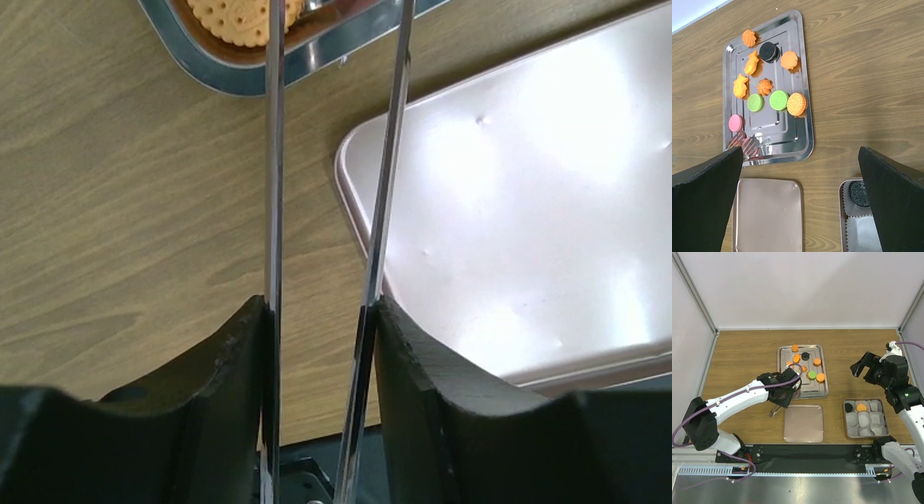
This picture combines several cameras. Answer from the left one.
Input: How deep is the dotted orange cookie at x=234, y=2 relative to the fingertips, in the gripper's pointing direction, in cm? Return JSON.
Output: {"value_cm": 10.7}
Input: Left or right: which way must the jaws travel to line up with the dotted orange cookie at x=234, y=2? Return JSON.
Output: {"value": "left"}
